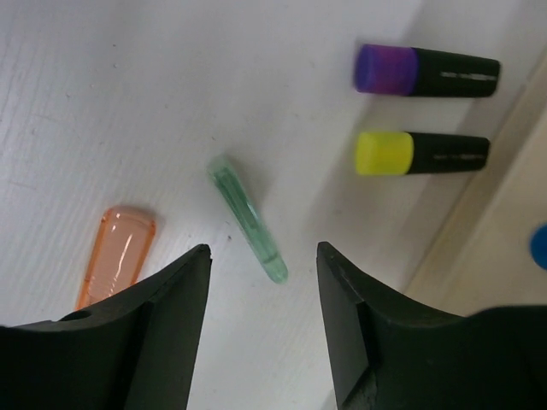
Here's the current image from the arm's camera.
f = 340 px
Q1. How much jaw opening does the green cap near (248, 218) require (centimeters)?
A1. Somewhere near 1.3 cm.

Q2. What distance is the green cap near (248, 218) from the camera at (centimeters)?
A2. The green cap near (248, 218) sits about 19.6 cm away.

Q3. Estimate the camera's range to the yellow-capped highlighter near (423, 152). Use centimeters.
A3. Estimated at 21.2 cm.

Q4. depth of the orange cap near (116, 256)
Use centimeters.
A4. The orange cap near (116, 256) sits about 17.3 cm away.

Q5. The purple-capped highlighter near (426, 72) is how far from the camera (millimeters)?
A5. About 196 mm.

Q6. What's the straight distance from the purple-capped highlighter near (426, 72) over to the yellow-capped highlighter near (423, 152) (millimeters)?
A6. Just about 48 mm.

